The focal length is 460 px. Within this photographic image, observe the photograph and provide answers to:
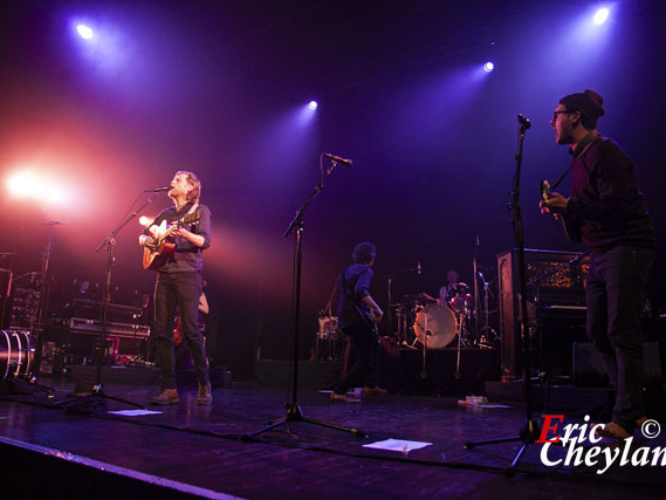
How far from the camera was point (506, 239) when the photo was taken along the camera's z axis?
11.2 metres

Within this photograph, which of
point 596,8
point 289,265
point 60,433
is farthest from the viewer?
point 289,265

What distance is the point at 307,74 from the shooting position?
30.7 ft

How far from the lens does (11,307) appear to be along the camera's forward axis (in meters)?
9.84

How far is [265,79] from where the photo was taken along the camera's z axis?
9.37 meters

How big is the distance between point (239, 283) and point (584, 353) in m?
7.85

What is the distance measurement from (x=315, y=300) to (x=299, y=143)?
12.7 ft

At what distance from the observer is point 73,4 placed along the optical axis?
745 centimetres

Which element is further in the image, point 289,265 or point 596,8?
point 289,265

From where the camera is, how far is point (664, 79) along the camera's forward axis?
7869 mm

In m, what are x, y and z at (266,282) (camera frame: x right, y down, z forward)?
(-1.62, 0.80, 11.08)

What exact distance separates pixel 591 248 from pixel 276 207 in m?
8.86

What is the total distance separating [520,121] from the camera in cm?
263

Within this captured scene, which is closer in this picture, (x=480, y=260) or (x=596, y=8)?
(x=596, y=8)

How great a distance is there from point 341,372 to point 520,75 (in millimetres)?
6695

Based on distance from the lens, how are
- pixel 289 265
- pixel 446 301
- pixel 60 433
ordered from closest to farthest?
pixel 60 433, pixel 446 301, pixel 289 265

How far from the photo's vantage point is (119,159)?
979cm

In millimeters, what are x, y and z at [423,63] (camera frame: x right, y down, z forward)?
(1766, -3648, 8965)

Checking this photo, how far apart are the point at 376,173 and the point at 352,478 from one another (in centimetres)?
941

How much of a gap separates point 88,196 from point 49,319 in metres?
3.19

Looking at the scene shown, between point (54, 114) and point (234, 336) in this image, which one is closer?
point (54, 114)

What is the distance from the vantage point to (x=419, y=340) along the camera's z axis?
8.78m

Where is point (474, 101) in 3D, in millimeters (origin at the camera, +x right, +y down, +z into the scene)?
(2926, -3071, 9457)
